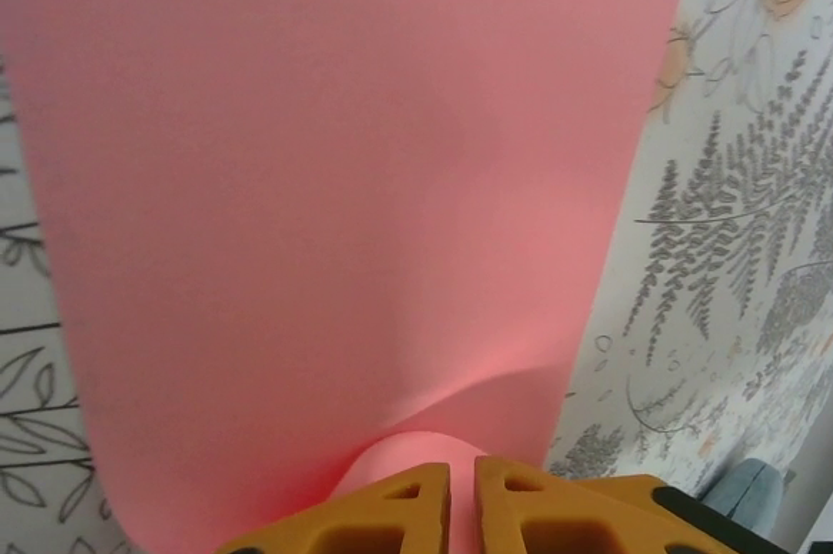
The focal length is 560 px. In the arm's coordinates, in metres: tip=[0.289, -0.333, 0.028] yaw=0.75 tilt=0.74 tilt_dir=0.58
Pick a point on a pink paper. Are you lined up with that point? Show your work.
Pink paper: pixel (329, 162)
Spot straight below the gripper: (403, 432)
Gap right in the picture ~ -0.006 m
Gap up in the picture ~ 0.054 m
Picture right, in the arm's axes = (cos(yaw), sin(yaw)) = (cos(0.75), sin(0.75)) = (0.732, 0.682)
Picture up, in the arm's axes = (-sin(yaw), cos(yaw)) = (-0.682, 0.732)
Move = gap right * picture right + gap up * picture up = -0.006 * (0.732, 0.682) + 0.054 * (-0.682, 0.732) = (-0.041, 0.035) m
New position = tip + move = (0.289, -0.333) + (-0.041, 0.035) = (0.248, -0.298) m
Distance to move = sqrt((-0.041)**2 + 0.035**2) = 0.054 m
Lined up (within 0.02 m)? 0.054 >= 0.02, so no
